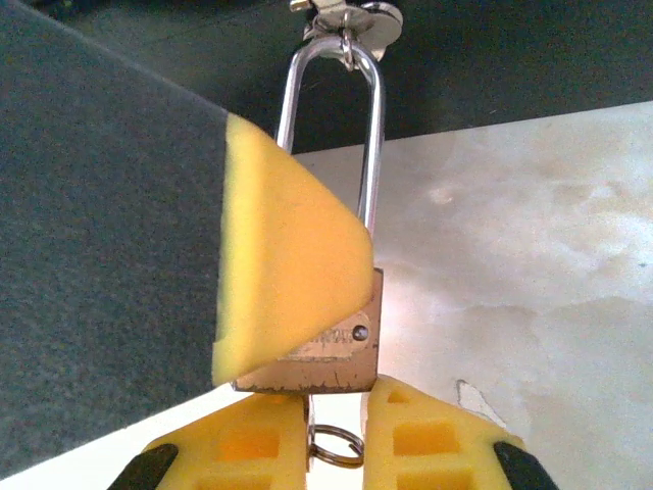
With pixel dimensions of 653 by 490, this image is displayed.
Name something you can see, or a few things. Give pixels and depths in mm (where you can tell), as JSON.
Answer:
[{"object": "small wire ring", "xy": [335, 447]}, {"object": "padlock", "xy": [342, 362], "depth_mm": 80}]

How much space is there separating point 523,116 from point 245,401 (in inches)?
4.68

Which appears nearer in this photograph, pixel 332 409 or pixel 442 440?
pixel 442 440

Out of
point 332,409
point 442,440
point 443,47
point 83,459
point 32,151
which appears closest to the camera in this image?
point 32,151

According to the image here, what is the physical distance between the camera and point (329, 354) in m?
0.079

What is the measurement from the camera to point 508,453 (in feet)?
0.199

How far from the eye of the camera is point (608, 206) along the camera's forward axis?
0.114 m

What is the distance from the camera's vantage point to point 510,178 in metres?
0.127

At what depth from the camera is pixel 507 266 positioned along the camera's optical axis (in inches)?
4.77

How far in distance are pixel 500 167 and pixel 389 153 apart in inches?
1.49

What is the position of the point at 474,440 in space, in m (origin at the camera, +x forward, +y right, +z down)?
(0.064, 0.024, 0.031)

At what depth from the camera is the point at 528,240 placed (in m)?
0.121

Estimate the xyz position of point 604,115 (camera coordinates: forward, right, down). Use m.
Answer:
(0.120, 0.084, -0.040)

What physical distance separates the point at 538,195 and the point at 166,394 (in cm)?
11.8

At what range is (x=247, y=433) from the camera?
7.0 cm

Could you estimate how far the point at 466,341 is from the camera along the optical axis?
0.121m

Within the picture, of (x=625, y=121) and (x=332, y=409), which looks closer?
(x=332, y=409)

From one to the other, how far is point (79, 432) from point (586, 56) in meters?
0.145
